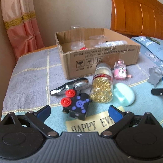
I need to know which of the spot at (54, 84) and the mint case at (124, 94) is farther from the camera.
spot at (54, 84)
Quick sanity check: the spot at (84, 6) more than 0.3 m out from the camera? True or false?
True
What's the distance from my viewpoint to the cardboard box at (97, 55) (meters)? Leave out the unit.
0.216
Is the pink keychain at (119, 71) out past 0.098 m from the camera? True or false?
True
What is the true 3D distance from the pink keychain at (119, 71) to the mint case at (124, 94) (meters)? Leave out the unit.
0.070
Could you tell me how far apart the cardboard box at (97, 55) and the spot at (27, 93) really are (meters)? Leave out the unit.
0.197
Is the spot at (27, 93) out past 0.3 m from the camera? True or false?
False
